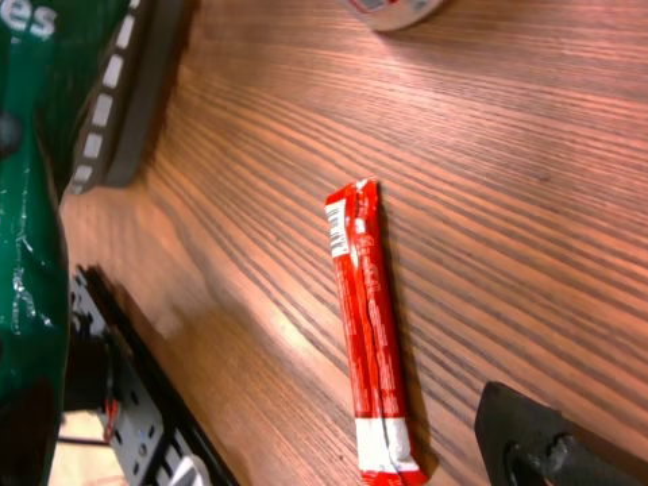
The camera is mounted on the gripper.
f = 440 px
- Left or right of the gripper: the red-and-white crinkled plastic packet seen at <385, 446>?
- right
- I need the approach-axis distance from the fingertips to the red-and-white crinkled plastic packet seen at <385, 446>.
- Roughly 69 mm.
